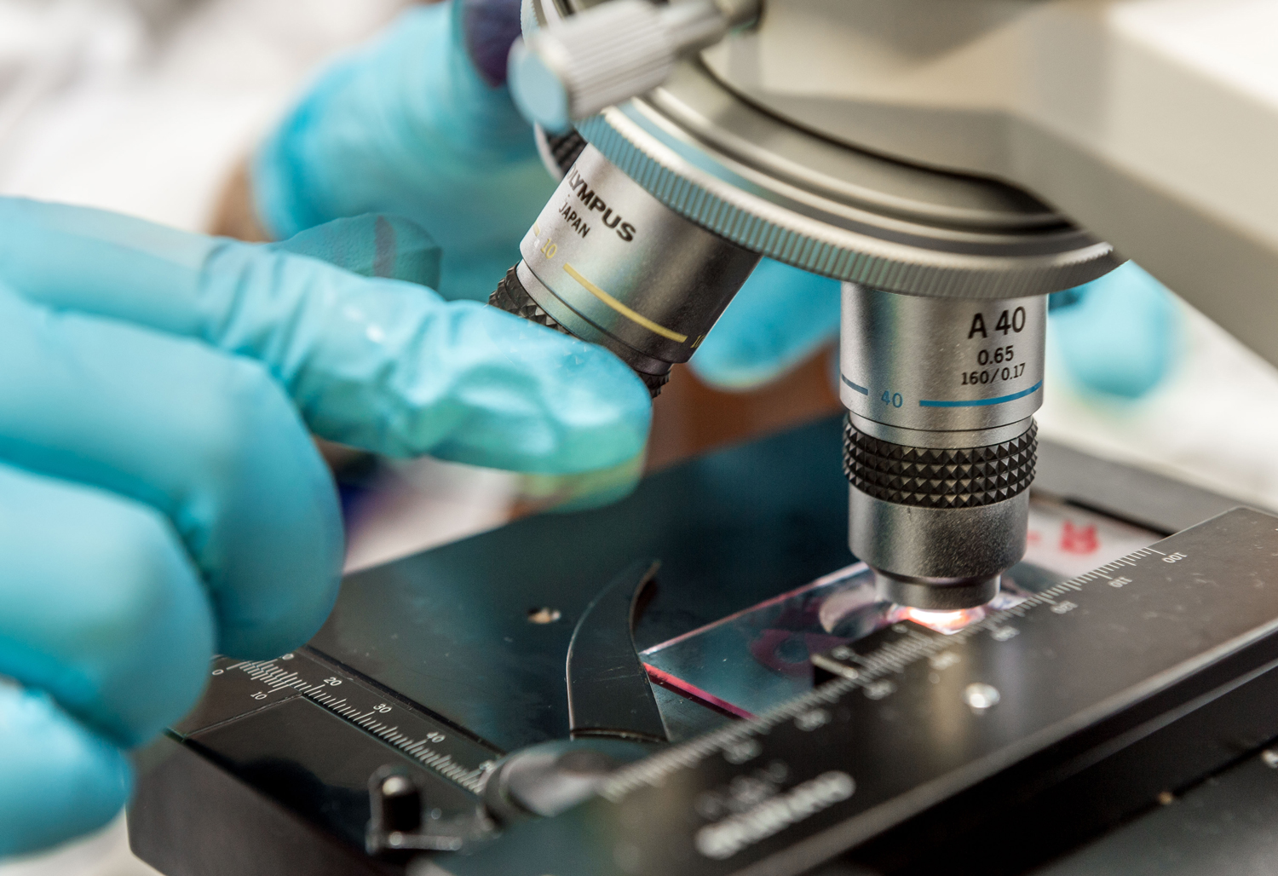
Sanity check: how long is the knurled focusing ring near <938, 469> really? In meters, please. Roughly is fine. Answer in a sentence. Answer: At its longest, the knurled focusing ring near <938, 469> measures roughly 0.02 meters.
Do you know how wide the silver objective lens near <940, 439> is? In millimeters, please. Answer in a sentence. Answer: To fit around the silver objective lens near <940, 439>, the fingers should spread 23 millimeters.
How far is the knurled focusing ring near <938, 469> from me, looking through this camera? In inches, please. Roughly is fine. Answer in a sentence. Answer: In this image, the depth of the knurled focusing ring near <938, 469> is roughly 9 inches.
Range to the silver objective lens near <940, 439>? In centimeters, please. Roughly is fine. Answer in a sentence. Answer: The camera is separated from the silver objective lens near <940, 439> by 22 centimeters.
